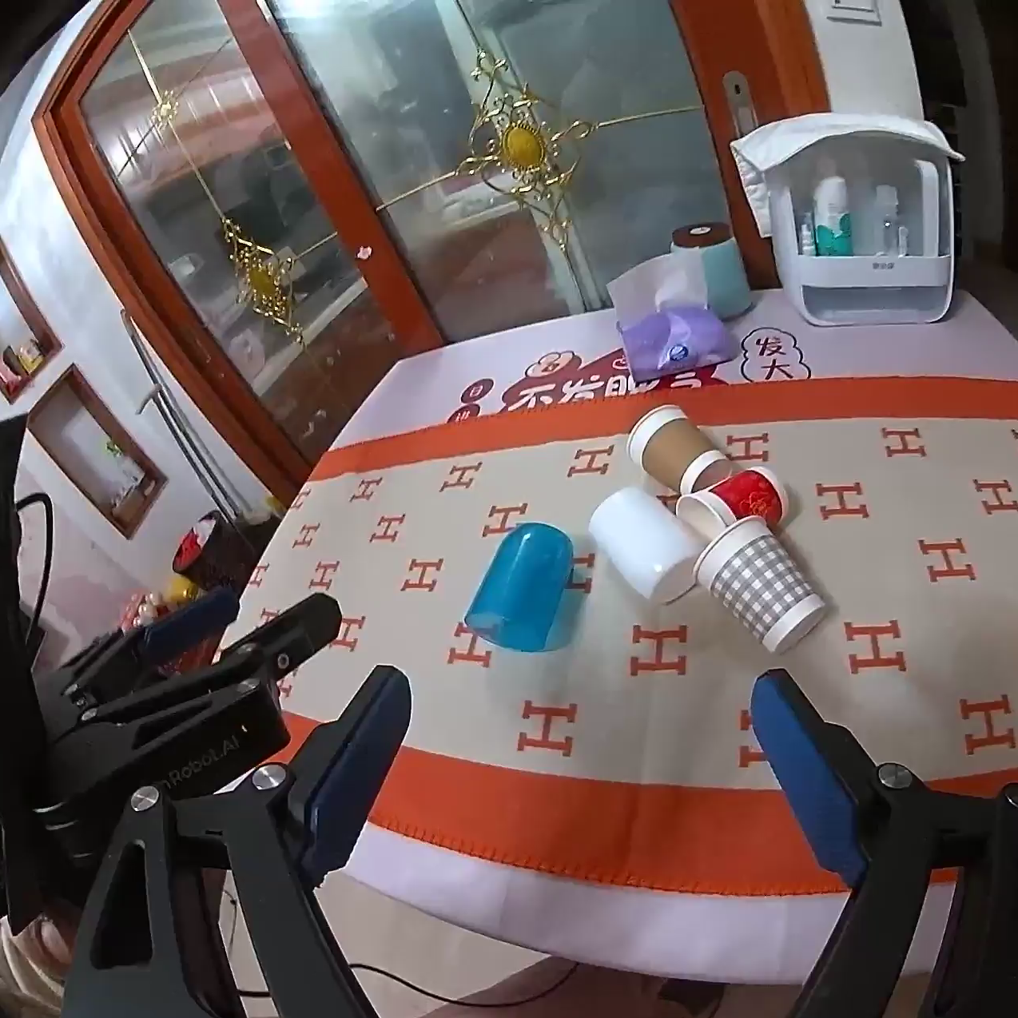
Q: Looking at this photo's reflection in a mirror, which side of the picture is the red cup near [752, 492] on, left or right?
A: left
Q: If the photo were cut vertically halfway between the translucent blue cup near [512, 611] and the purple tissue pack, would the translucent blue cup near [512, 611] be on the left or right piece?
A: left
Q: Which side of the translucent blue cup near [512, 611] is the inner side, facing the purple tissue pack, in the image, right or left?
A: right
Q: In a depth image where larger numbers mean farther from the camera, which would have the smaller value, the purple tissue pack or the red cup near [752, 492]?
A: the red cup
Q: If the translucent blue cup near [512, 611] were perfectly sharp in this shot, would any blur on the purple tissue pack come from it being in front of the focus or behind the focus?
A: behind the focus
